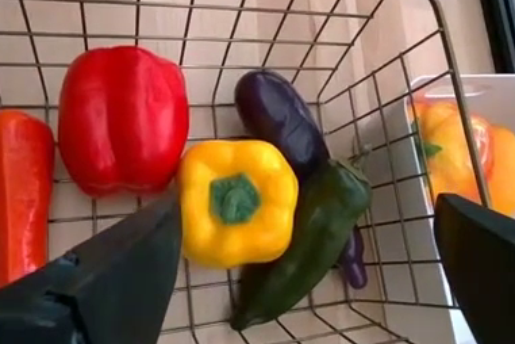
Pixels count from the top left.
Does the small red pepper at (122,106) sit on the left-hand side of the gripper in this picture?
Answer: Yes
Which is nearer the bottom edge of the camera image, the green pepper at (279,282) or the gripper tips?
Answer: The green pepper at (279,282)
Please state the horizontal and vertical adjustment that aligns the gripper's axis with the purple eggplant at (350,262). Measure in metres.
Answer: Right by 0.051 meters, down by 0.121 meters
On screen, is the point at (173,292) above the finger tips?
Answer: No
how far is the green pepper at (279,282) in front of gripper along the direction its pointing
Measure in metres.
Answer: 0.124 meters
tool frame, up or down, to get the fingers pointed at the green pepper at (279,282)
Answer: Down
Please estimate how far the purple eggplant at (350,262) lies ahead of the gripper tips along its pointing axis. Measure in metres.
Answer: 0.157 meters
